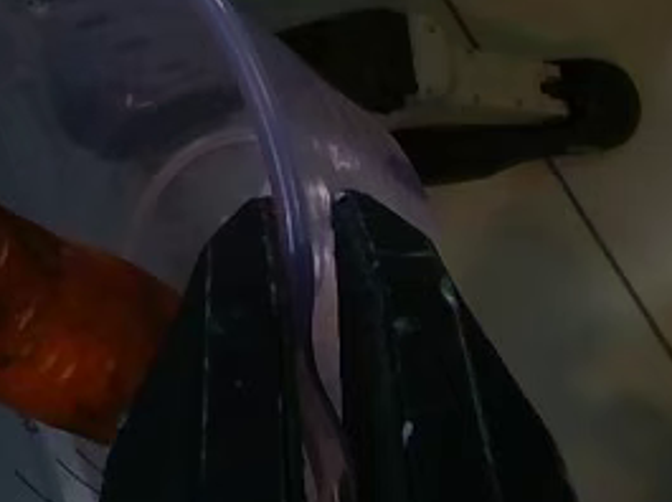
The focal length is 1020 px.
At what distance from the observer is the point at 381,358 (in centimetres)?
8.2

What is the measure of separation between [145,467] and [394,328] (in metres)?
0.023

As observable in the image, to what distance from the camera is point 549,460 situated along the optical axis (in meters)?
0.075

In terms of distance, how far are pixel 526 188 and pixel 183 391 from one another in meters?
0.707

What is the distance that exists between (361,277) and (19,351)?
5.2 centimetres

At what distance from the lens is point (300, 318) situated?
10.2cm

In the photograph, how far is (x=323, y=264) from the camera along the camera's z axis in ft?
0.346

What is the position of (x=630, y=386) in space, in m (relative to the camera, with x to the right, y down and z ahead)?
(0.202, 0.092, 0.736)

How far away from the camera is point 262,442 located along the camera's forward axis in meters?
0.075

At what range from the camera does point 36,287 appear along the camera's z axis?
0.123 metres

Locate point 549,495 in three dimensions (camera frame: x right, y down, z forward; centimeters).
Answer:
(1.4, 1.6, 7.3)

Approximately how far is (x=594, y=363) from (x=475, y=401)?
69.0cm

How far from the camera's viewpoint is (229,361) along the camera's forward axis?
0.081m

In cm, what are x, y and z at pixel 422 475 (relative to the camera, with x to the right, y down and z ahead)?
(0.6, 1.5, 7.3)

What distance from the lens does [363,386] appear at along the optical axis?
83 millimetres

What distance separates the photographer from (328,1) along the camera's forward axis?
1.184 feet
